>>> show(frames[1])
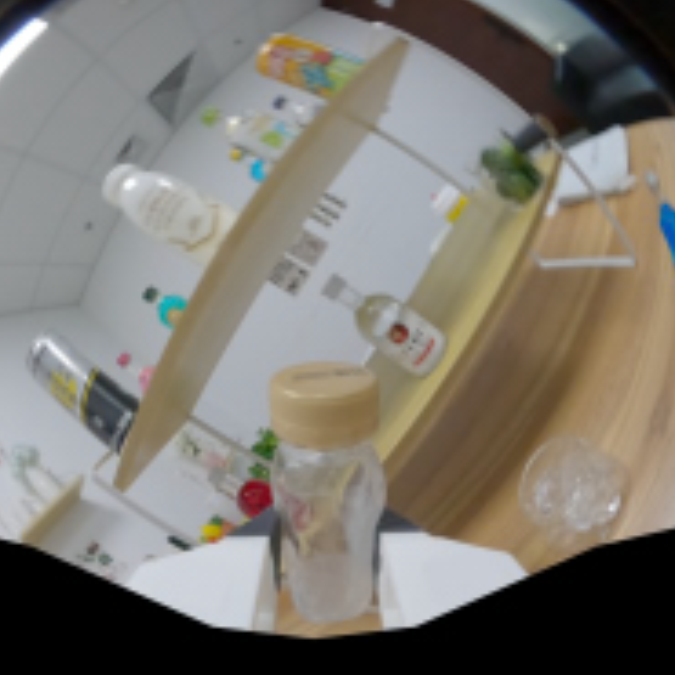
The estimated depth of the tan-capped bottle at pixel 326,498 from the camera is nine centimetres.
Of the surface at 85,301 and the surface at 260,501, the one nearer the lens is the surface at 260,501.
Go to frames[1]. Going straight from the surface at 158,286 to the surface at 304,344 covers one hundred ten centimetres.
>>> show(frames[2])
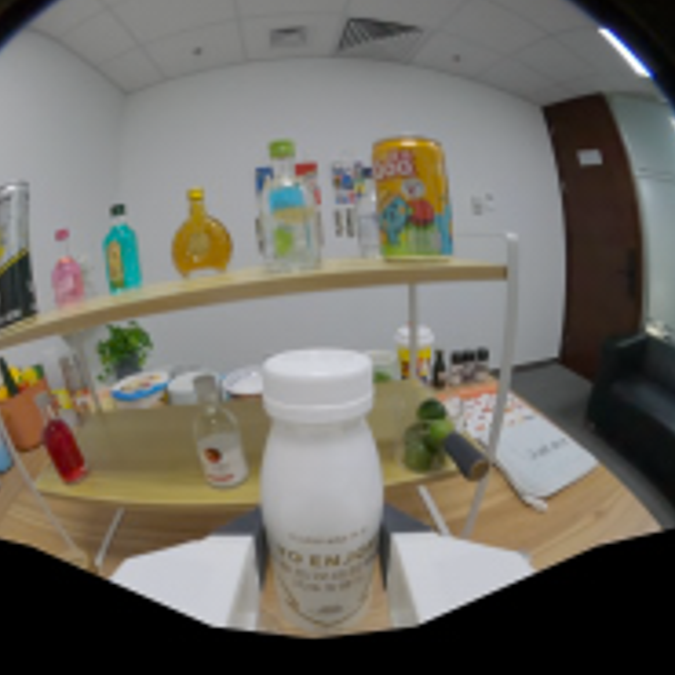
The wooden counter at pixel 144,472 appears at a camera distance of twenty-five centimetres.
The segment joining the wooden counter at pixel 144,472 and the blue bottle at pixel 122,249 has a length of twenty-three centimetres.
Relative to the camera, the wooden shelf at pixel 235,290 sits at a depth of eighteen centimetres.
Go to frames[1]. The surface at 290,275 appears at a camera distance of two hundred centimetres.
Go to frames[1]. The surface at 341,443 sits nine centimetres from the camera.
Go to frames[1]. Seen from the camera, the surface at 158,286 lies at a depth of one hundred ninety-five centimetres.
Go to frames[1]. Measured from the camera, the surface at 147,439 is twenty-two centimetres away.
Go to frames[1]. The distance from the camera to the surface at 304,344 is two hundred seven centimetres.
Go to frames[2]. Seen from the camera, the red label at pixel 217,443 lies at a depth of twenty-two centimetres.
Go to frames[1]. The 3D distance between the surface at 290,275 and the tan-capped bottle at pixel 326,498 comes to one hundred ninety-nine centimetres.
